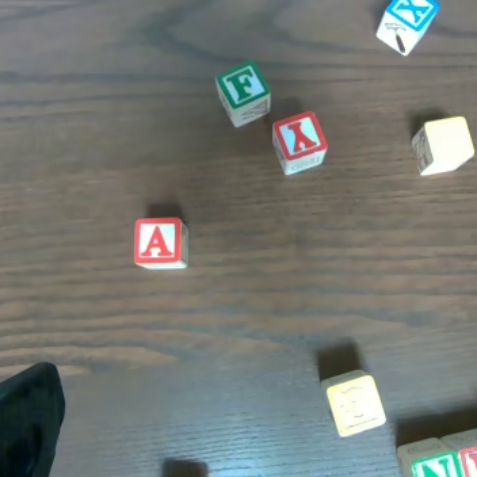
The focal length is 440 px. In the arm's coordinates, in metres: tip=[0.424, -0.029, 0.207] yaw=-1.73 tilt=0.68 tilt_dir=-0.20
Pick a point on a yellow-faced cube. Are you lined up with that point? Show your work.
Yellow-faced cube: at (351, 388)
Spot straight below the gripper: (260, 350)
Error right in the image ≈ 0.057 m
Error up in the image ≈ -0.020 m
Image right, in the arm's axes = (cos(yaw), sin(yaw)) = (cos(-1.73), sin(-1.73)) = (-0.159, -0.987)
Image up, in the arm's axes = (-sin(yaw), cos(yaw)) = (0.987, -0.159)
Move = error right × image right + error up × image up = 0.057 × (-0.159, -0.987) + (-0.020) × (0.987, -0.159) = (-0.029, -0.053) m
New position = tip + move = (0.424, -0.029) + (-0.029, -0.053) = (0.395, -0.082) m
Distance to move = √((-0.029)² + (-0.053)²) = 0.060 m
Lined up (within 0.02 m)? 0.060 ≥ 0.02, so no
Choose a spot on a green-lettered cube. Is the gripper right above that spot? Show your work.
Green-lettered cube: at (243, 86)
Spot straight below the gripper: (260, 350)
Error right in the image ≈ -0.014 m
Error up in the image ≈ 0.183 m
Image right, in the arm's axes = (cos(yaw), sin(yaw)) = (cos(-1.73), sin(-1.73)) = (-0.159, -0.987)
Image up, in the arm's axes = (-sin(yaw), cos(yaw)) = (0.987, -0.159)
Move = error right × image right + error up × image up = -0.014 × (-0.159, -0.987) + 0.183 × (0.987, -0.159) = (0.183, -0.015) m
New position = tip + move = (0.424, -0.029) + (0.183, -0.015) = (0.607, -0.044) m
Distance to move = √(0.183² + (-0.015)²) = 0.184 m
Lined up (within 0.02 m)? 0.184 ≥ 0.02, so no
